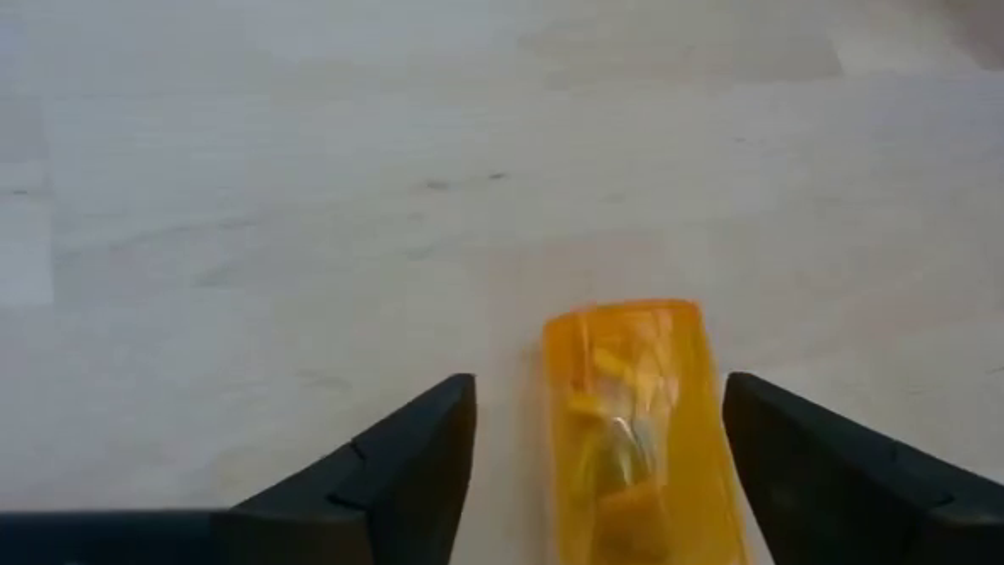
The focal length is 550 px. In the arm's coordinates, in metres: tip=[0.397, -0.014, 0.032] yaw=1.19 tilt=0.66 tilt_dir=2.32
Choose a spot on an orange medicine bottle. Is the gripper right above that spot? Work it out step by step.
Orange medicine bottle: pixel (636, 447)
Going straight down, the gripper lands at: (598, 402)
Error right in the image ≈ 0.004 m
Error up in the image ≈ -0.008 m
Image right, in the arm's axes = (cos(yaw), sin(yaw)) = (cos(1.19), sin(1.19)) = (0.372, 0.928)
Image up, in the arm's axes = (-sin(yaw), cos(yaw)) = (-0.928, 0.372)
Move = error right × image right + error up × image up = 0.004 × (0.372, 0.928) + (-0.008) × (-0.928, 0.372) = (0.009, 0.001) m
New position = tip + move = (0.397, -0.014) + (0.009, 0.001) = (0.406, -0.013) m
Distance to move = √(0.009² + 0.001²) = 0.009 m
Lined up (within 0.02 m)? 0.009 < 0.02, so yes
